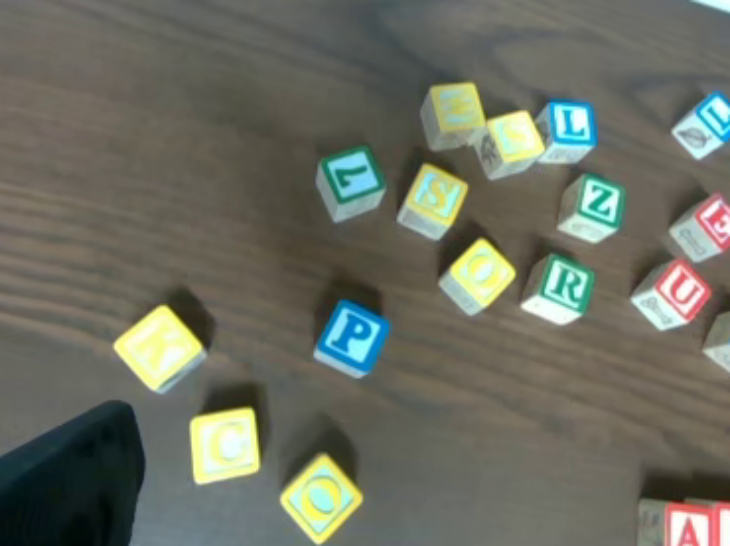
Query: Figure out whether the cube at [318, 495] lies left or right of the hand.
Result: left
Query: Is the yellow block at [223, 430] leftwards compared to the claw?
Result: Yep.
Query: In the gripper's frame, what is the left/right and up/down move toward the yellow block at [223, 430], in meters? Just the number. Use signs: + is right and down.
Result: -0.11, 0.16
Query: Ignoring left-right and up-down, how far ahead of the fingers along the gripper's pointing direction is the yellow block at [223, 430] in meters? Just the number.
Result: 0.16
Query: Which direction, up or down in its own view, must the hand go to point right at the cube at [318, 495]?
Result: down
